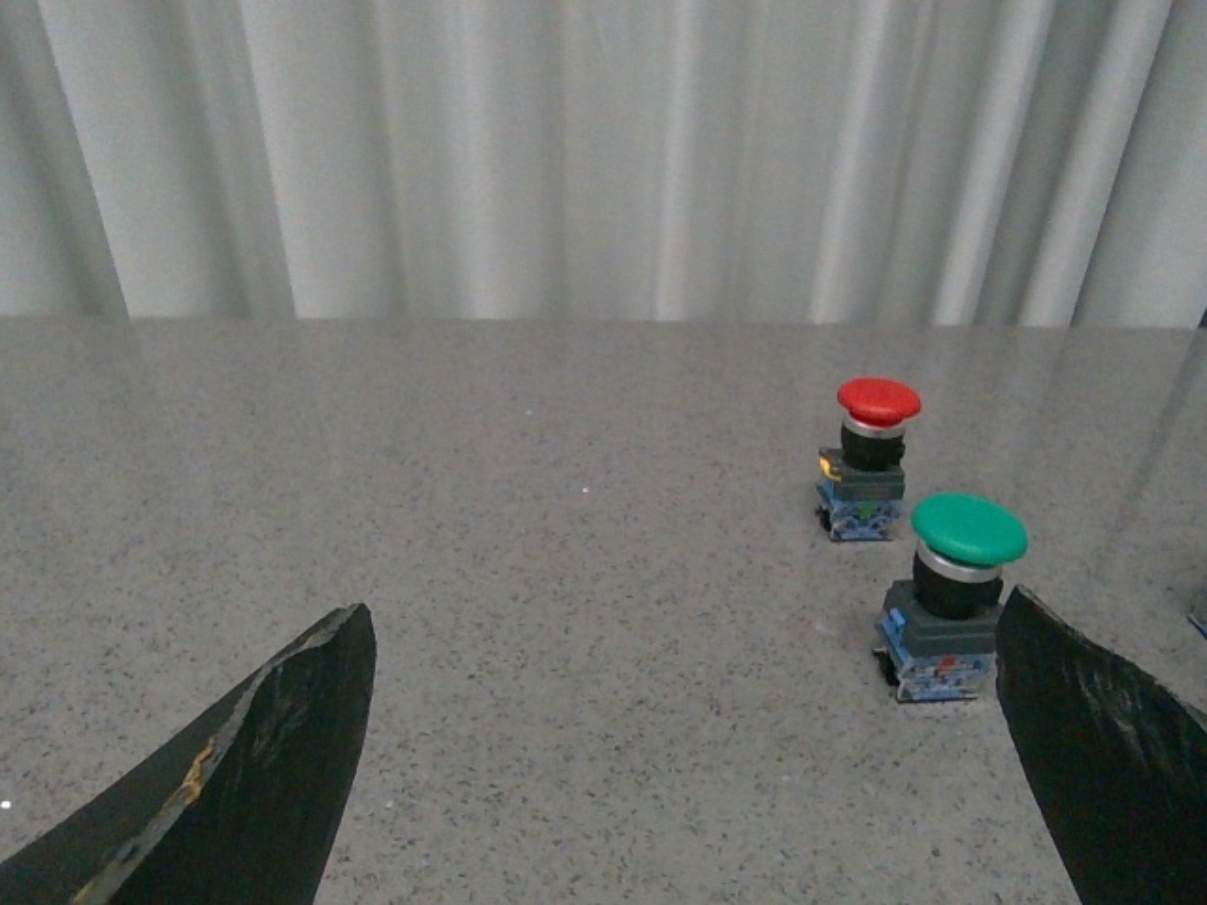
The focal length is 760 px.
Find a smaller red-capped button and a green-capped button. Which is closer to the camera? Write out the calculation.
Smaller red-capped button: pixel (877, 400), depth ≈ 34.8 cm
Green-capped button: pixel (970, 528), depth ≈ 25.9 cm
Compare the depths: 25.9 < 34.8
Closer to the camera: green-capped button
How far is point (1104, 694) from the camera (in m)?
0.08
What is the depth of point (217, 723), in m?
0.07
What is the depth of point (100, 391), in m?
0.53
